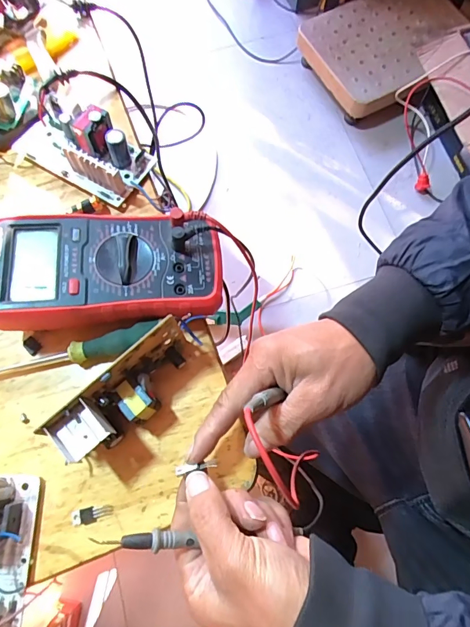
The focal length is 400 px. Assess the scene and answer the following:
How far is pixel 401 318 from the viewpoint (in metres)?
0.287

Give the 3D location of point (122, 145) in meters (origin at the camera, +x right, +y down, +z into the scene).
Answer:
(-0.103, -0.153, 0.365)

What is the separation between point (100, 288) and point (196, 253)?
0.265ft

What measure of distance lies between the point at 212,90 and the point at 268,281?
1.747ft

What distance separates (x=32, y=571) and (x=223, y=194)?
88.1 cm

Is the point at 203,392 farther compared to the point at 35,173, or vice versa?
the point at 35,173

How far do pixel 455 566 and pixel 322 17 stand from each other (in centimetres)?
122.7

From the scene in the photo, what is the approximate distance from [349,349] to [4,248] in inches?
10.66

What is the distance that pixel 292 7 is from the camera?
1099 millimetres

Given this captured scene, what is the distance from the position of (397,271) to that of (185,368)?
185 millimetres

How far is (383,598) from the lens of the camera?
0.238 m

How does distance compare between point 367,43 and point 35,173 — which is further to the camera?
point 367,43

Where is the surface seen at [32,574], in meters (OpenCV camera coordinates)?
(-0.147, 0.190, 0.292)

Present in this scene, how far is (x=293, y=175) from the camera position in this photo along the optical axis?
104.0cm

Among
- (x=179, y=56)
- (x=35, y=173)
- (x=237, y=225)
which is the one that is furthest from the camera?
(x=179, y=56)

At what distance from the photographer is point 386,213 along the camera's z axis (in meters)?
1.002

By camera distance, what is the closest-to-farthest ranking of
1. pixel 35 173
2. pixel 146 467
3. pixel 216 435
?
pixel 216 435 → pixel 146 467 → pixel 35 173

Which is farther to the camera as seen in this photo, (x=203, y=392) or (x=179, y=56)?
(x=179, y=56)

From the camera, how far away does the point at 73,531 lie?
30.0cm

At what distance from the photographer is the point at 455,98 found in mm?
883

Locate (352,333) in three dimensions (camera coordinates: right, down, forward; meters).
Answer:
(0.084, 0.014, 0.287)

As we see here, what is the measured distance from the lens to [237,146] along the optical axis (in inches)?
40.81

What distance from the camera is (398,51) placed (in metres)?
1.028
